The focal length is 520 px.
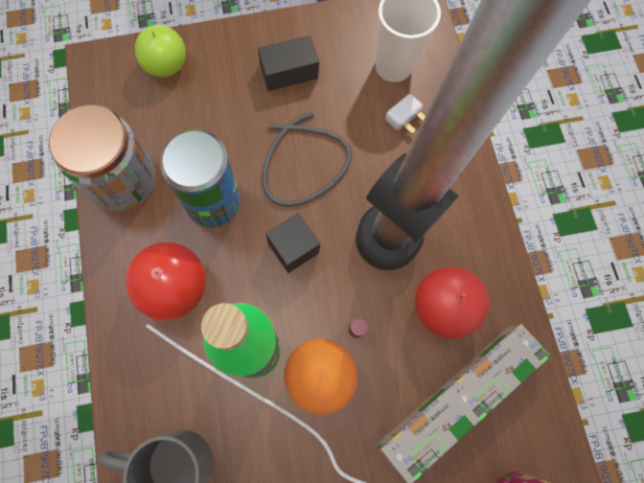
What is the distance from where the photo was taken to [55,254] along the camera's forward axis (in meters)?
1.402

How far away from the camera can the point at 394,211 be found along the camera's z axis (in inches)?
17.95

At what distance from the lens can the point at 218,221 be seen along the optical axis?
0.583 m

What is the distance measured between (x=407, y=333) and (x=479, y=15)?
0.388 meters

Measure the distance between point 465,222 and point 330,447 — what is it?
29.4 centimetres

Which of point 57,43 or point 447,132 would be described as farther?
point 57,43

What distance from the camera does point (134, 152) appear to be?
53.3 cm

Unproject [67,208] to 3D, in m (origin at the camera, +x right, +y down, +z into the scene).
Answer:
(-0.729, -0.095, 1.440)

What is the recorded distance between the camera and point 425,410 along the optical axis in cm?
52.1

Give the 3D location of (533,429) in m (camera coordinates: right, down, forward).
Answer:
(0.220, 0.197, 0.557)

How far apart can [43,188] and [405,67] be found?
1226mm

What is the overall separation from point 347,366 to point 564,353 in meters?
1.084

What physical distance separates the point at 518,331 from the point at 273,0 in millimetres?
1457

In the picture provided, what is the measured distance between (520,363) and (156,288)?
0.374m

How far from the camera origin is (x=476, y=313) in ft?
1.718

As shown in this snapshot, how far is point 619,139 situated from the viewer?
1.569 m

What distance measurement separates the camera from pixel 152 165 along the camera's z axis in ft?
1.993

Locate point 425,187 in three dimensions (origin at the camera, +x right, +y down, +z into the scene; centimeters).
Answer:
(7.9, -4.1, 40.0)

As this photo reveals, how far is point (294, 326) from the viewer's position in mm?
575
